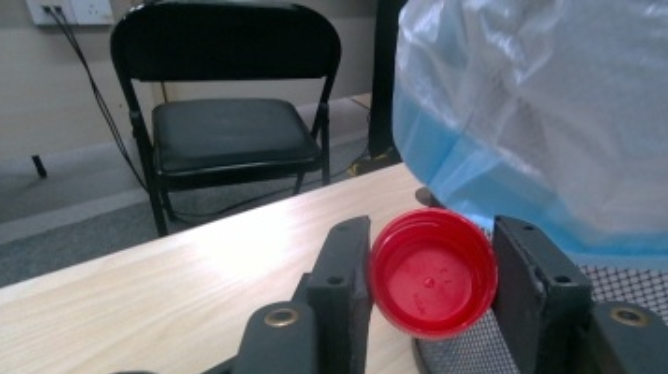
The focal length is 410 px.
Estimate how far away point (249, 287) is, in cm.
35.1
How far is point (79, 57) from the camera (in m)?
1.123
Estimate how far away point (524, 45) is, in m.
0.126
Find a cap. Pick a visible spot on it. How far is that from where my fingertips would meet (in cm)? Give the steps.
Where the fingertips would meet: at (427, 251), depth ≈ 11.4 cm
Cap: at (431, 273), depth ≈ 10.1 cm
Forward = object depth − fingertip depth = 10.1 − 11.4 = -1.3 cm
Right of the fingertips ≈ 0.0 cm
Down from the fingertips ≈ 0.5 cm
Straight-line distance = √(forward² + right² + down²) = √((-1.3)² + 0.0² + 0.5²) = 1.4 cm
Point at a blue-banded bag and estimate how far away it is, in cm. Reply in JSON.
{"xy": [595, 120], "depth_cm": 11.7}
